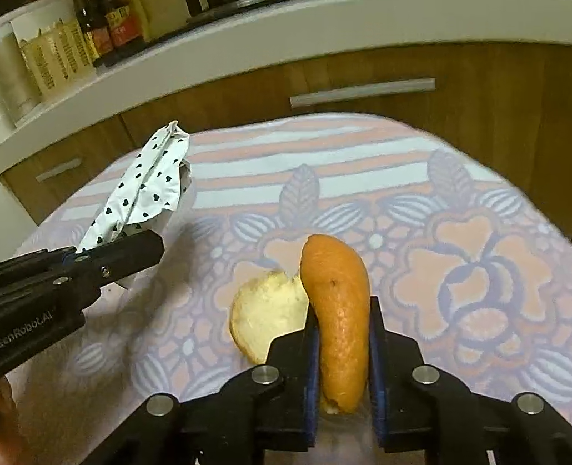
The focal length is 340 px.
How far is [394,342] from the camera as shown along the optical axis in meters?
0.09

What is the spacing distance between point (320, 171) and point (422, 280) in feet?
0.38

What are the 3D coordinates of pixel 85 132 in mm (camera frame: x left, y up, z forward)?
(287, 135, 407)

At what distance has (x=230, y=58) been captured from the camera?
30.2cm

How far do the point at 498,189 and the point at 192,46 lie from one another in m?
0.30

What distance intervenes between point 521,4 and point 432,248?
0.25 m

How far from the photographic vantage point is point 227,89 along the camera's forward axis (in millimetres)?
338

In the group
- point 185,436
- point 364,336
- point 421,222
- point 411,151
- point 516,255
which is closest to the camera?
point 185,436

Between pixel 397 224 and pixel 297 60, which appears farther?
pixel 297 60

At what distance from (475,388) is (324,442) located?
0.07 metres

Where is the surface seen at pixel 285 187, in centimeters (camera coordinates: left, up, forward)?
(0.0, 3.2, 24.5)

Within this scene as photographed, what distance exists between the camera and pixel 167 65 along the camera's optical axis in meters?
0.32

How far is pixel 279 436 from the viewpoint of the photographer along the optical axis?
2.56 inches

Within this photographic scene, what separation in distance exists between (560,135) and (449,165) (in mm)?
221

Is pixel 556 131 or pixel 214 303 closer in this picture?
pixel 214 303

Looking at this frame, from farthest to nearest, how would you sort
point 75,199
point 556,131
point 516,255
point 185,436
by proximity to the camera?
1. point 75,199
2. point 556,131
3. point 516,255
4. point 185,436

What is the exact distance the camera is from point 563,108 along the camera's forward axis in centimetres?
26.0

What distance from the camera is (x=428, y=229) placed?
179 mm

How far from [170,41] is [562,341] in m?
0.44

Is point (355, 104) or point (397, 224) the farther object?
point (355, 104)

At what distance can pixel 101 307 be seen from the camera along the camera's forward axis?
8.58 inches

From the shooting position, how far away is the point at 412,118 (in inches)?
12.62

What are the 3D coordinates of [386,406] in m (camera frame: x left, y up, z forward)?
(-0.021, -0.040, 0.068)
